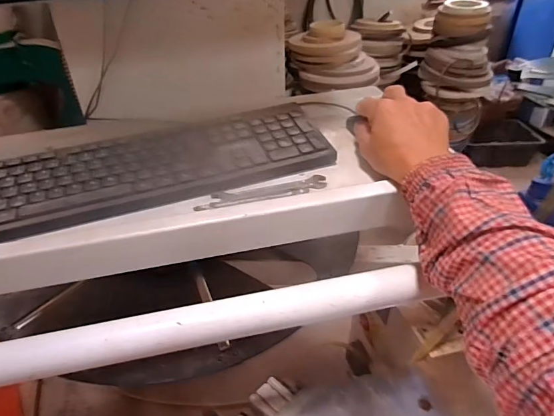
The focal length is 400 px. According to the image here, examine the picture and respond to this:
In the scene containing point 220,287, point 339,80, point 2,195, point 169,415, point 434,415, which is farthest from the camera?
point 339,80

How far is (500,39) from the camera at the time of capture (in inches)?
95.57

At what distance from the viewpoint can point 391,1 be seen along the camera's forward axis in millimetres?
2239

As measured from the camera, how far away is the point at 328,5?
2.117 metres

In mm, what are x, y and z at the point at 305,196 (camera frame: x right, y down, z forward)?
(30, -12, 428)

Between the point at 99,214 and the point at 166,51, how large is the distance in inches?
10.46

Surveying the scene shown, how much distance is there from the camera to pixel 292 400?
49.8cm

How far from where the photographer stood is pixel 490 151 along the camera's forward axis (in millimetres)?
2371

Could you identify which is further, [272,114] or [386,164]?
[272,114]

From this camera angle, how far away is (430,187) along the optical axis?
1.212 feet

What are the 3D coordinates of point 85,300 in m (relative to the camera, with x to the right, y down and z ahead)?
(-0.314, 0.152, 0.642)

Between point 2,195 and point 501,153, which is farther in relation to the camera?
point 501,153

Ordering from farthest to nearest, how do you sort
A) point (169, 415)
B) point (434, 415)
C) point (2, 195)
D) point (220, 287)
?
1. point (169, 415)
2. point (220, 287)
3. point (434, 415)
4. point (2, 195)

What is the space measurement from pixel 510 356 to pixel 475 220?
0.103m

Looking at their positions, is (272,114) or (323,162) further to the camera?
(272,114)

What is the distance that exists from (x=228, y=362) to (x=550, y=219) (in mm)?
649

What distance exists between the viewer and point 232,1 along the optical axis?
0.519 m

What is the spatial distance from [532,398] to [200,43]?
0.520 meters

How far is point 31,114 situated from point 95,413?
126.4 cm

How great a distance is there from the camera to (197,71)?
573 millimetres

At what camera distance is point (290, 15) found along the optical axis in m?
2.089

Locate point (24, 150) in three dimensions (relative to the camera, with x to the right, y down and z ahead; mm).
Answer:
(-336, -77, 515)

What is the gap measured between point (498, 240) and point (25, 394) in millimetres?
656
